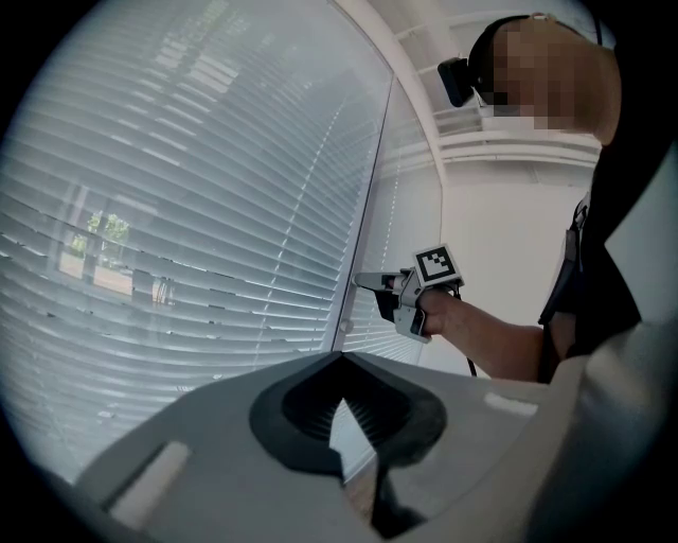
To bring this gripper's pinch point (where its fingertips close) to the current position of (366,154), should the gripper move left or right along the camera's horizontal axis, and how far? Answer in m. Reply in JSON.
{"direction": "right", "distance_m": 0.064}

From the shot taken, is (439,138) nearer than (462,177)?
Yes

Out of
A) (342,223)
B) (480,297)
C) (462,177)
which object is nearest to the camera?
(342,223)

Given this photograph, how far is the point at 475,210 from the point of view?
1348 millimetres

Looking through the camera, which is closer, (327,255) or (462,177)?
(327,255)

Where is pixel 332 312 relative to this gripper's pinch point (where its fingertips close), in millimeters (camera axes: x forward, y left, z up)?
(234, 27, -39)

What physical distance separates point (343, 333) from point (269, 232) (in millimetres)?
271

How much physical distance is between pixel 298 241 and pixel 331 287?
0.408 feet

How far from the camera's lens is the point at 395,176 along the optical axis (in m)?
0.557

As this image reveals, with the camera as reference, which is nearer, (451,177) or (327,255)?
(327,255)

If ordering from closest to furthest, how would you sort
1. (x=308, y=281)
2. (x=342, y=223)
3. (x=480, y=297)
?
(x=308, y=281) → (x=342, y=223) → (x=480, y=297)

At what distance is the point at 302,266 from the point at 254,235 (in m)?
0.101

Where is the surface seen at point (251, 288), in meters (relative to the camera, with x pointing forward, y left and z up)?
(0.220, 0.134, -0.028)

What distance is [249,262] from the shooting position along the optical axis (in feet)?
0.705

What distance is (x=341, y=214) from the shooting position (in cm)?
35.2

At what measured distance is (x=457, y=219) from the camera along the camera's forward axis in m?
1.439

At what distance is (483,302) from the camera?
1097 mm

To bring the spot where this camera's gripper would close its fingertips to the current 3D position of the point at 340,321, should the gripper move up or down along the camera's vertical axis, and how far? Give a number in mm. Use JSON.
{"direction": "down", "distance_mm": 63}

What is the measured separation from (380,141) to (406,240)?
40.0 cm

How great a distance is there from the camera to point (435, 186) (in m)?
1.145

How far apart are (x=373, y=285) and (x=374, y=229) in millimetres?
221

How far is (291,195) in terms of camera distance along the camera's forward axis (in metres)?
0.257

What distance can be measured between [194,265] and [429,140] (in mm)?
1636

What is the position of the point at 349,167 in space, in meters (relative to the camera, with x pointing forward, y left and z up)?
(0.357, -0.020, 0.258)

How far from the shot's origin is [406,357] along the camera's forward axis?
2.739ft

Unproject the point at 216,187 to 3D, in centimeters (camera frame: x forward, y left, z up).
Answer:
(16.4, 16.2, 10.9)

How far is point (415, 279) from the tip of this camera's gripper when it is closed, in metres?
0.180
